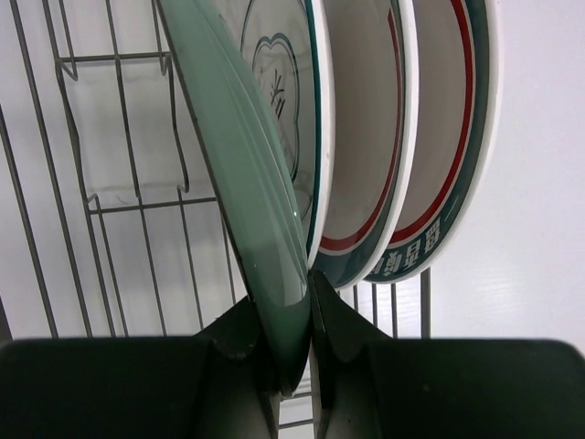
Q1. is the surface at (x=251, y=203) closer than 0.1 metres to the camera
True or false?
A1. True

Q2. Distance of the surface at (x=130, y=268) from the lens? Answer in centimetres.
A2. 30.4 centimetres

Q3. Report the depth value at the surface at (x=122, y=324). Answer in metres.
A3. 0.310 metres

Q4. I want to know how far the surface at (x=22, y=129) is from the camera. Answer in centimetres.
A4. 27.1 centimetres

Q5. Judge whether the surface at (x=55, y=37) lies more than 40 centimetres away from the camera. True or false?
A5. False

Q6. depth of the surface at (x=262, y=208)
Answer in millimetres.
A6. 81 millimetres

